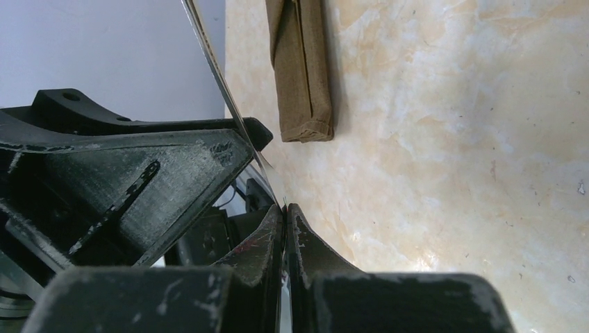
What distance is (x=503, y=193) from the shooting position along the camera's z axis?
0.169 meters

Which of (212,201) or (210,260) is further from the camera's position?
(210,260)

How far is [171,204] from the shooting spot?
4.35 inches

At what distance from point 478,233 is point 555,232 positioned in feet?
0.130

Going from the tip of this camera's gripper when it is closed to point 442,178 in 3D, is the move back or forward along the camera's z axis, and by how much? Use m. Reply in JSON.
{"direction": "forward", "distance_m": 0.052}

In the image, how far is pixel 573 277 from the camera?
147mm

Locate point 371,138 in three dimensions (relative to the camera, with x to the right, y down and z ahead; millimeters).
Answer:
(65, -25, 254)

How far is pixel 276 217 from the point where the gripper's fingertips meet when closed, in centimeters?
2.9

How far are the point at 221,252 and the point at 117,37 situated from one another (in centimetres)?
40.3

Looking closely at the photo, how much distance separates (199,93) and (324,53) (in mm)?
400

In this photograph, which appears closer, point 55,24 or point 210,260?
point 210,260

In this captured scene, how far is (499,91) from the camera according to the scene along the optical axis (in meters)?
0.163

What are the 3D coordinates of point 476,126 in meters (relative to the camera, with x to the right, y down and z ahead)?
(0.108, -0.025, 0.176)

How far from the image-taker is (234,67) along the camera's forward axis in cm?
50.2

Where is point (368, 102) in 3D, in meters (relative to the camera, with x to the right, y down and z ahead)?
(0.061, -0.055, 0.250)

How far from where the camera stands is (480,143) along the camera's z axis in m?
0.176

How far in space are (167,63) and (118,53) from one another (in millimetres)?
78

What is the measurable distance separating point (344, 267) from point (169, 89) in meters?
0.586

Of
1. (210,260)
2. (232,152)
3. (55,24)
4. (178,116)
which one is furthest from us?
(178,116)

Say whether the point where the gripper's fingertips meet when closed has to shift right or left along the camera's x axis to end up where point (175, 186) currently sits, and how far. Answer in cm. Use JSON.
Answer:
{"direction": "left", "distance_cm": 3.9}

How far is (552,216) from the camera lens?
150 mm

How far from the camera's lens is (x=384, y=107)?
0.773 ft

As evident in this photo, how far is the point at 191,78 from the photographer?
0.582 meters

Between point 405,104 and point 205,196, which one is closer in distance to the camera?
point 205,196

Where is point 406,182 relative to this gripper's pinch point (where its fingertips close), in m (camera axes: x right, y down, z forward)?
(0.089, -0.010, 0.078)

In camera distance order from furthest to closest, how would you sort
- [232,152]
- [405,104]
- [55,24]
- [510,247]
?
1. [55,24]
2. [405,104]
3. [510,247]
4. [232,152]

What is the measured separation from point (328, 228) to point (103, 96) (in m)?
0.462
